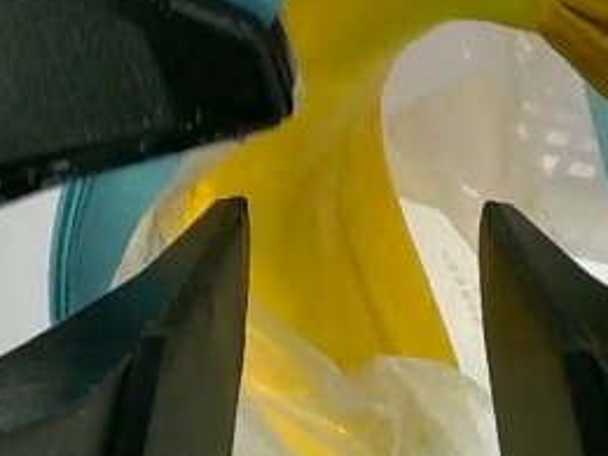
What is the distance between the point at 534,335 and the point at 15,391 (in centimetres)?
5.3

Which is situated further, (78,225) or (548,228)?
(548,228)

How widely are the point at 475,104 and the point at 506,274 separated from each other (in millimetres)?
148

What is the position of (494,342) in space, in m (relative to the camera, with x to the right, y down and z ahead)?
(0.028, 0.016, 0.133)

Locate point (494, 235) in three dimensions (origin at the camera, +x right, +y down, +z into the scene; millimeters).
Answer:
(28, 1, 132)

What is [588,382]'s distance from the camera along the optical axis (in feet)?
0.266

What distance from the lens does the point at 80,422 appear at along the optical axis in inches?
2.73

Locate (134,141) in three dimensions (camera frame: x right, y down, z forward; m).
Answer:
(-0.019, -0.010, 0.103)

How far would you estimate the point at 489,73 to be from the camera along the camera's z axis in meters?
0.265

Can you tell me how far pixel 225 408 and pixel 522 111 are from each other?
0.164m

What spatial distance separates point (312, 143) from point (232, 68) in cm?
6.7

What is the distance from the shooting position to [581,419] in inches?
3.14

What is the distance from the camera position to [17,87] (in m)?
0.099

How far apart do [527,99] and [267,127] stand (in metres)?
0.177

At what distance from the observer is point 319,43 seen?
153mm

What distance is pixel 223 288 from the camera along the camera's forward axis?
0.400 feet

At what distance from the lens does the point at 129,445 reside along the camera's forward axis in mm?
80

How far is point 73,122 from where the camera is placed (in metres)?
0.101

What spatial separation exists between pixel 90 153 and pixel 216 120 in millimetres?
15
